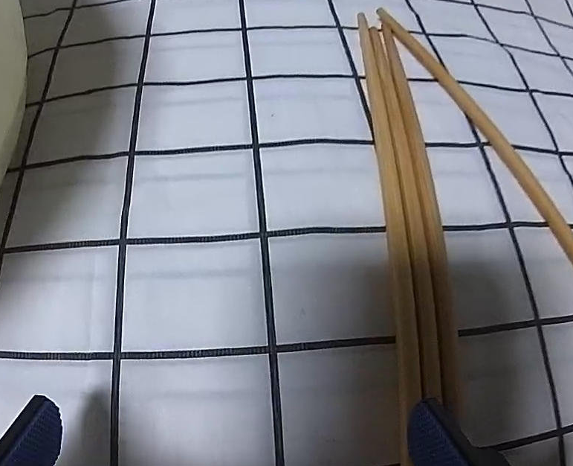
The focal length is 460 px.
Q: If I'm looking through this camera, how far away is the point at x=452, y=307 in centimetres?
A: 14.2 cm
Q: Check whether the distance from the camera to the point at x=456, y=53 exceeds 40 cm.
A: no
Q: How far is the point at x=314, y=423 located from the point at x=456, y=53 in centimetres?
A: 19.1 cm
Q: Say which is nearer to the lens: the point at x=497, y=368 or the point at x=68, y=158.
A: the point at x=497, y=368
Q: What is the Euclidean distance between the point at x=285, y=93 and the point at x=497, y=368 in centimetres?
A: 13.4 cm
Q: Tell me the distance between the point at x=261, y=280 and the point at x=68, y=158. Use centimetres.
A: 9.2 cm
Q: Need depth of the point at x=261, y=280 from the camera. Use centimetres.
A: 14.4 cm
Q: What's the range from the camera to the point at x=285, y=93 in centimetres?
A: 18.6 cm
